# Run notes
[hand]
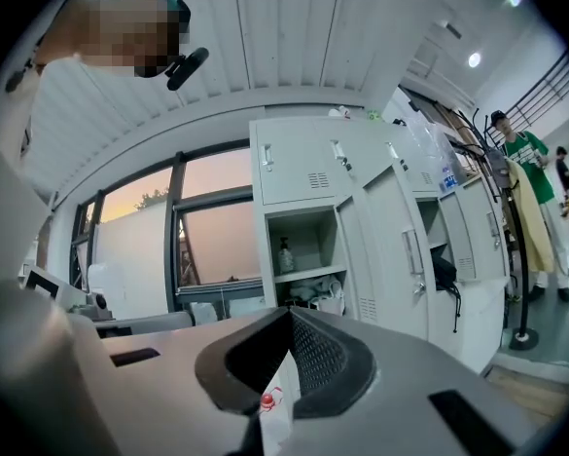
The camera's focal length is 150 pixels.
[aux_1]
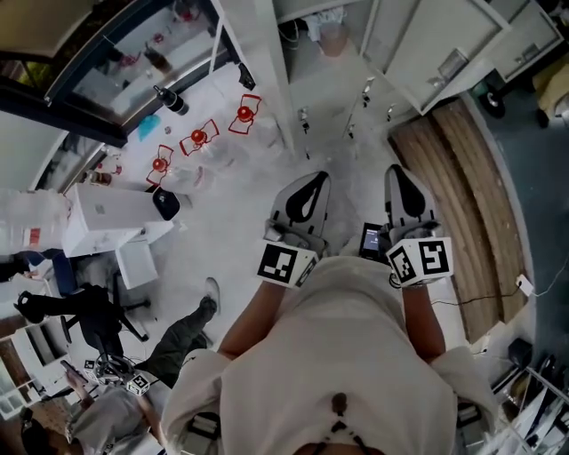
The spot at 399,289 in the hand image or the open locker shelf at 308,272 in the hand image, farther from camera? The open locker shelf at 308,272 in the hand image
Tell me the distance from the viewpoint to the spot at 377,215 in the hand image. 32.8 cm
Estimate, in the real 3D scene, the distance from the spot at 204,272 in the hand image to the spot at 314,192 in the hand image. 124.9 cm
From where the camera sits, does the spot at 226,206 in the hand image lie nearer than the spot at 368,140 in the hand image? No
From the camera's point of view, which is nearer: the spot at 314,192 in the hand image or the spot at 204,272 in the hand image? The spot at 314,192 in the hand image
